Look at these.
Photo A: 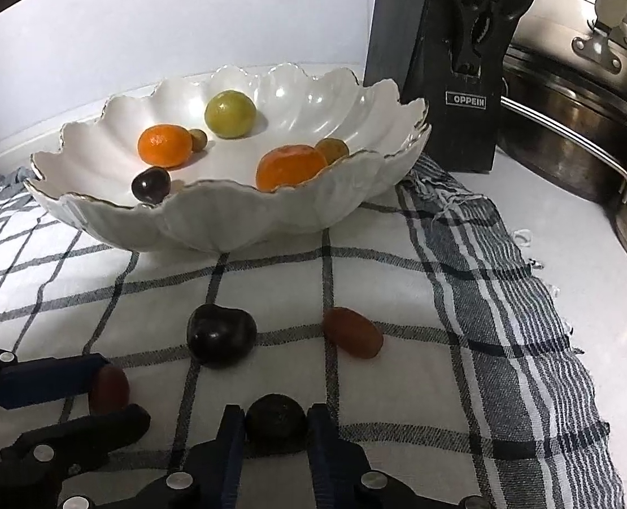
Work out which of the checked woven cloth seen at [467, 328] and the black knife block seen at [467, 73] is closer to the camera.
Looks like the checked woven cloth.

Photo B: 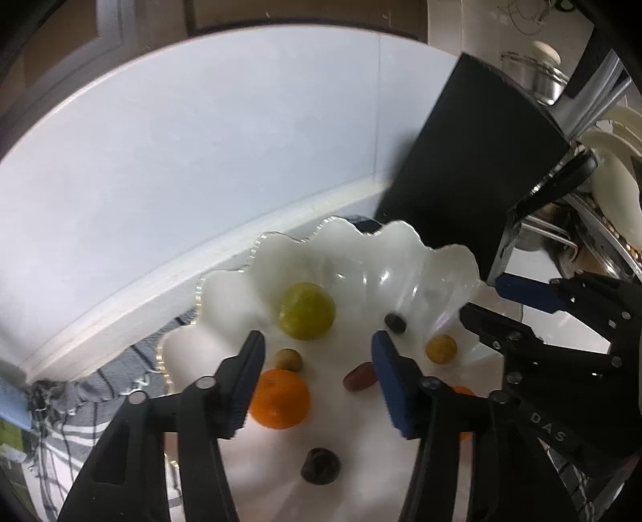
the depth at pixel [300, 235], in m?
Close to 0.269 meters.

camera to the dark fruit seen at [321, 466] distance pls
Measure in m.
Approximately 0.126 meters.

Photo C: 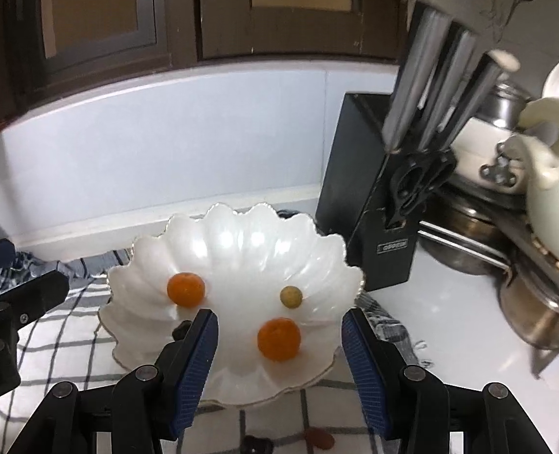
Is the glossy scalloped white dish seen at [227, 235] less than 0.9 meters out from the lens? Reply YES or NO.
YES

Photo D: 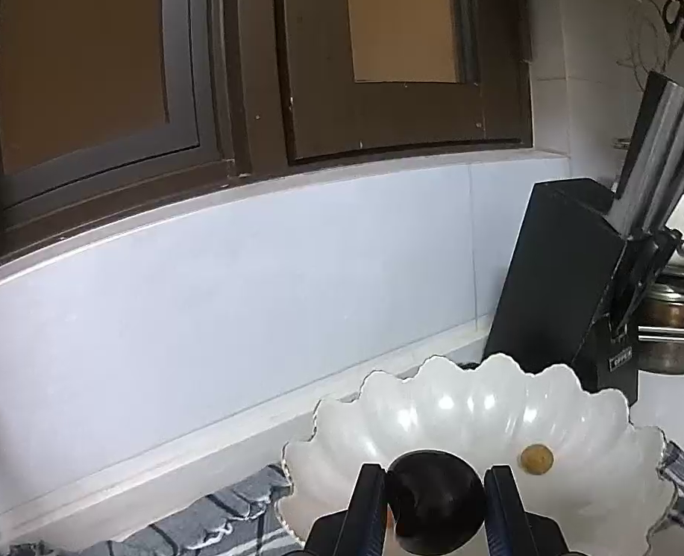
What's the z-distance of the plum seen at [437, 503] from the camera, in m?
It's about 0.102 meters away.

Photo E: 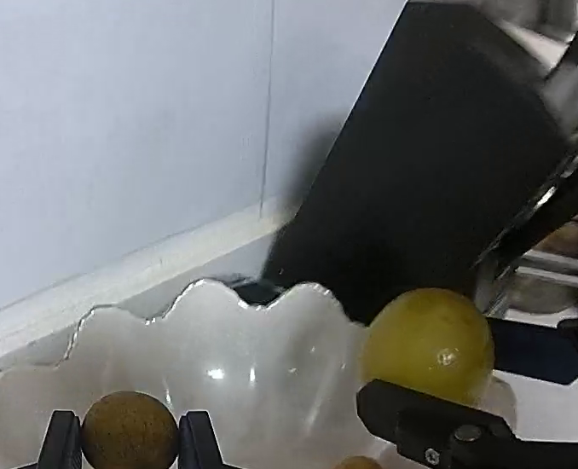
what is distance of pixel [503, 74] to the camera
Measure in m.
It's 0.222 meters away.

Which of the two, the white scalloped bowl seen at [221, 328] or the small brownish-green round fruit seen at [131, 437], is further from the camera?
It would be the white scalloped bowl.

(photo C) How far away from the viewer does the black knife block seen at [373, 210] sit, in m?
Roughly 0.317 meters from the viewpoint.

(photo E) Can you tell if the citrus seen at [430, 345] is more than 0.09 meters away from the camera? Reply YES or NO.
YES

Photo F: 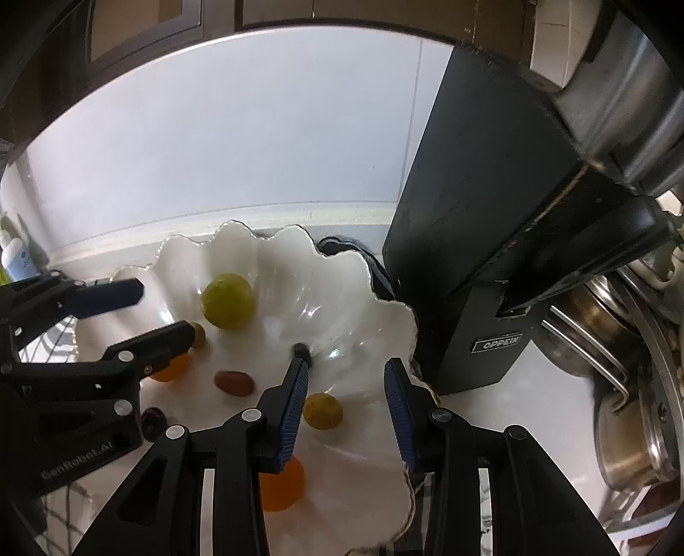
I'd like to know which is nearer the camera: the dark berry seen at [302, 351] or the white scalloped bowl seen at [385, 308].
I'd say the white scalloped bowl.

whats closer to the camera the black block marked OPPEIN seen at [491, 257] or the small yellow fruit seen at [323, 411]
Closer: the black block marked OPPEIN

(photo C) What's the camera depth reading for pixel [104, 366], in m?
Pixel [104, 366] sits about 0.277 meters away.

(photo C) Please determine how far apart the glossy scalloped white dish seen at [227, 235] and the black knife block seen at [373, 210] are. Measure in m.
roughly 0.201 meters

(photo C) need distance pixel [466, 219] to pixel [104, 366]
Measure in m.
It's about 0.492 meters.

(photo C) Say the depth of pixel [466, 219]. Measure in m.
It's 0.350 meters away.

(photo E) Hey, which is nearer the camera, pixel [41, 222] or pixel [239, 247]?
Should be pixel [41, 222].

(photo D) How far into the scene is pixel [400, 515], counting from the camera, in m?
It's about 0.105 meters away.

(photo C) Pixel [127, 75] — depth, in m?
I'd estimate 0.393 meters.

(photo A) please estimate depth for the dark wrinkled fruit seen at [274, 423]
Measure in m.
Maybe 0.110 meters.

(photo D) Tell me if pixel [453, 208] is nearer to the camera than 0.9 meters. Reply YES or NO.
YES

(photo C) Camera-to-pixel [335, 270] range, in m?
It's about 0.342 meters away.

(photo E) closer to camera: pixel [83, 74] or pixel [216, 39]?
It looks like pixel [83, 74] is nearer.

